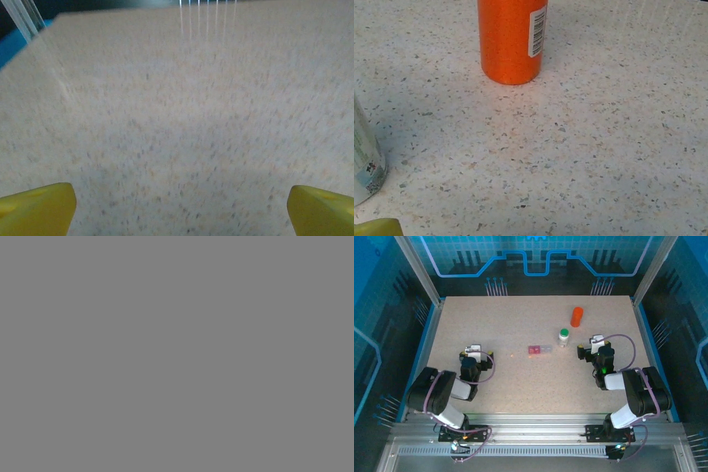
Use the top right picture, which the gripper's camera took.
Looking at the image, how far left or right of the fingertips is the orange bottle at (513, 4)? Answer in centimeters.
My estimate is 2.6 centimeters left.
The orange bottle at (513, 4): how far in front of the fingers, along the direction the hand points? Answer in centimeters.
15.0 centimeters along the approach axis.
